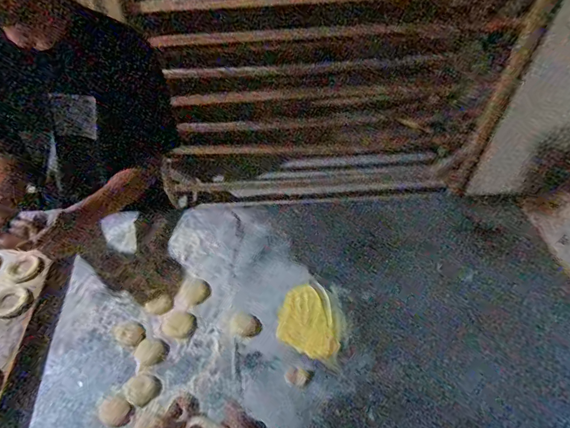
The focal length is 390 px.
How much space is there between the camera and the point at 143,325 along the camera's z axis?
711 mm

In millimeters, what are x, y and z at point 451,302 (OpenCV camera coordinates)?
(297, 159, 731)

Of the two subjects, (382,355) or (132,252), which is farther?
(132,252)

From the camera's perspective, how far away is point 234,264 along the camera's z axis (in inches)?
31.60

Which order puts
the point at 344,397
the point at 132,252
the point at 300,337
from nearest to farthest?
the point at 344,397 < the point at 300,337 < the point at 132,252

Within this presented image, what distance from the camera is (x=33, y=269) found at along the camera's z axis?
0.747 metres

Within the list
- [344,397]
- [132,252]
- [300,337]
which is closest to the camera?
[344,397]

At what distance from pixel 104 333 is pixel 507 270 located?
771 millimetres

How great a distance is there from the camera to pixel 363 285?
0.768 metres

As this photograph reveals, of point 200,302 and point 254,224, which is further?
point 254,224

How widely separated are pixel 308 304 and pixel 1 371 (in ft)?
1.778

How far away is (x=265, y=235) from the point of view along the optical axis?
2.813 ft

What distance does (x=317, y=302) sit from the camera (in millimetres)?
735

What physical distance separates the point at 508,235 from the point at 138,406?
2.544ft

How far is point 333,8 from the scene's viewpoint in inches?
48.89

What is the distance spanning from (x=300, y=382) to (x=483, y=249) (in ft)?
1.473

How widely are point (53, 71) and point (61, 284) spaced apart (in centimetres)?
44.0

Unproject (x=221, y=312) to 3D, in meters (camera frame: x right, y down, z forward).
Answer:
(-0.122, 0.186, 0.731)

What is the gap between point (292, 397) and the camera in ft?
2.055

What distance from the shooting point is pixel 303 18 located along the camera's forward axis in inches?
49.90

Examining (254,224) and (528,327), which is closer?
(528,327)

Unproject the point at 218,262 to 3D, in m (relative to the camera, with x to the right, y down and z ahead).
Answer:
(-0.140, 0.102, 0.803)

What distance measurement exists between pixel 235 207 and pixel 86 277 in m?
0.358
